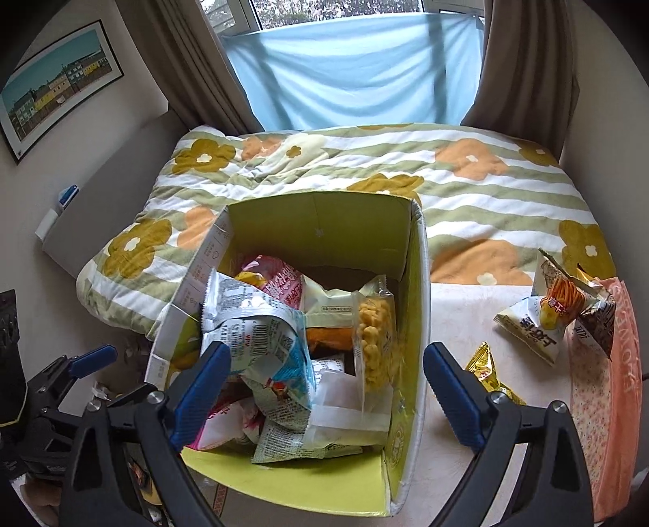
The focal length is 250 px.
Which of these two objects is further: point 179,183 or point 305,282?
point 179,183

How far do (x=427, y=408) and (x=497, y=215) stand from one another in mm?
609

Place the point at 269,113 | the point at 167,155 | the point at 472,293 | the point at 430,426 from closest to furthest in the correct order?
the point at 430,426
the point at 472,293
the point at 167,155
the point at 269,113

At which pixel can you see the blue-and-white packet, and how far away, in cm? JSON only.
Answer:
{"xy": [260, 324], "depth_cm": 18.4}

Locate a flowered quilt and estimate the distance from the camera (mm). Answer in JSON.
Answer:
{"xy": [486, 194], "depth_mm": 632}

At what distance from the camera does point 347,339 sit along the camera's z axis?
0.255 metres

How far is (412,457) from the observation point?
12.1 cm

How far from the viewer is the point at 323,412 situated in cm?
18.6

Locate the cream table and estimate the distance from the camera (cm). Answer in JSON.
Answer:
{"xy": [458, 316], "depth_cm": 29.3}

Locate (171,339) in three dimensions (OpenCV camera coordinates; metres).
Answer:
(-0.174, 0.073, 0.238)

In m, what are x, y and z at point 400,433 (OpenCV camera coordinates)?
(0.059, 0.123, 0.158)

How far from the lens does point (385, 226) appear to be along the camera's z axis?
290 millimetres

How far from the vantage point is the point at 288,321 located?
0.191 meters

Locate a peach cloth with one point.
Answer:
(620, 365)

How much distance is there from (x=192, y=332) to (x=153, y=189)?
1012mm

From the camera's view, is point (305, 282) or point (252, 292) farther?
point (305, 282)

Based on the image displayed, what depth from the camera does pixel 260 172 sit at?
3.118 feet

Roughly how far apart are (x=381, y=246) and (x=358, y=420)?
0.212 m

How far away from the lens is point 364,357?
7.55 inches

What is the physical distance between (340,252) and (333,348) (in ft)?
0.466

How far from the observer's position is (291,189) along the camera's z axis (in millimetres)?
856
